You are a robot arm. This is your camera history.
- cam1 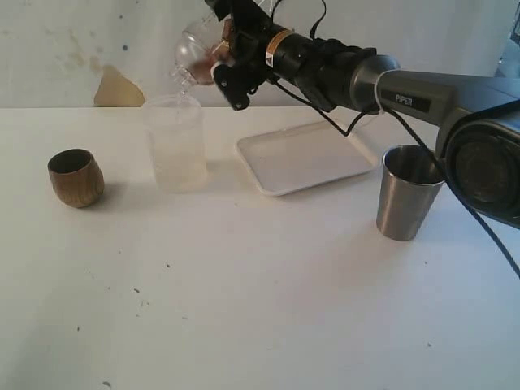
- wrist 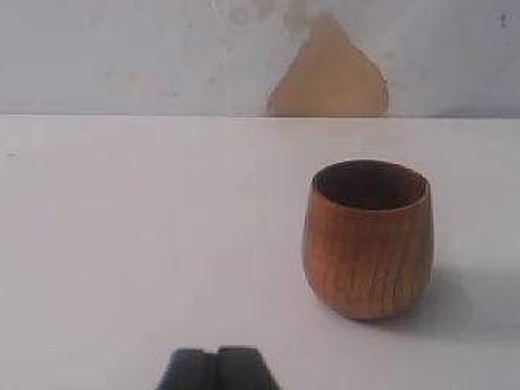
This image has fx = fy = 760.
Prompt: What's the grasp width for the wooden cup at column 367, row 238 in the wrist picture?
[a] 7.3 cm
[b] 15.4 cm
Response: [a] 7.3 cm

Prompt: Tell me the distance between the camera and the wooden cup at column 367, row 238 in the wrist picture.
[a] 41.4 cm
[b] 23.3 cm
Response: [a] 41.4 cm

